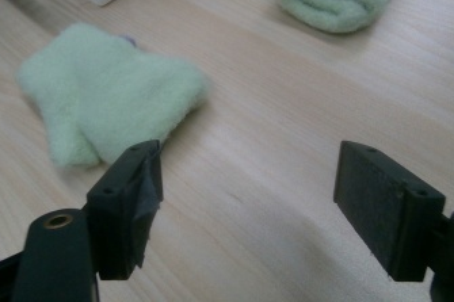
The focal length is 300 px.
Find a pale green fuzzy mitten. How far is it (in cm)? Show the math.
Location: (134, 90)
Endpoints: (43, 115), (173, 58)
Span in the image = √((173 - 43)² + (115 - 58)²) = 142 px
True span ≈ 7.7 cm
Depth = focal length · true span / span in the image = 300 · 7.7 / 142 = 16.3 cm
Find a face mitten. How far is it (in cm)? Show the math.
Location: (339, 3)
Endpoints: (281, 4), (385, 4)
Span in the image = 385 - 281 = 104 px
True span ≈ 6.2 cm
Depth = focal length · true span / span in the image = 300 · 6.2 / 104 = 17.9 cm
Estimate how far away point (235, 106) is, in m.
0.169
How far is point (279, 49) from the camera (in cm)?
18.8
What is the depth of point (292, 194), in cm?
13.9
